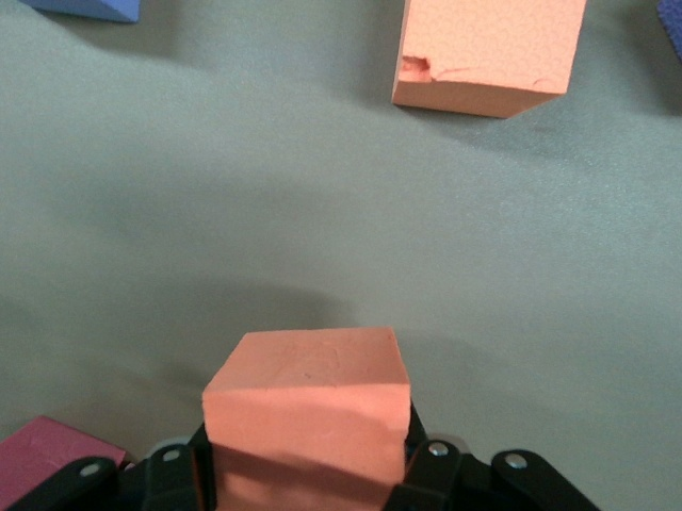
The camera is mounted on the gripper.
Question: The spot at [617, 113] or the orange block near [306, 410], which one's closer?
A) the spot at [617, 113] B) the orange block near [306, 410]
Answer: B

